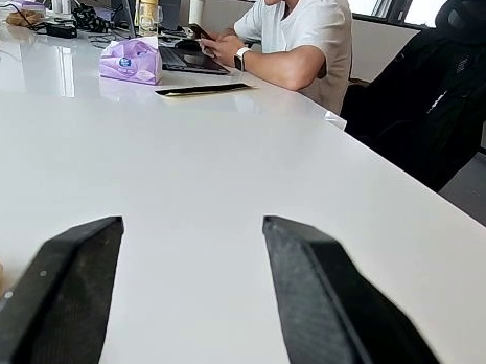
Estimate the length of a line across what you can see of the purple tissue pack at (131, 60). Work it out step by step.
Actual span ~ 11.9 cm
Edges: (100, 60), (161, 60)
Apparent span = 161 - 100 = 61 px
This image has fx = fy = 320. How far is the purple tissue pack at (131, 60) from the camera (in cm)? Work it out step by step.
Distance from the camera = focal length * actual span / apparent span = 320 * 11.9 / 61 = 62.4 cm
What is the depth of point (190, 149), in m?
0.392
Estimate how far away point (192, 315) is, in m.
0.189
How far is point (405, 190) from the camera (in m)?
0.373
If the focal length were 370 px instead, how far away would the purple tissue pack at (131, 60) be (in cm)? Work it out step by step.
Distance from the camera = focal length * actual span / apparent span = 370 * 11.9 / 61 = 72.2 cm
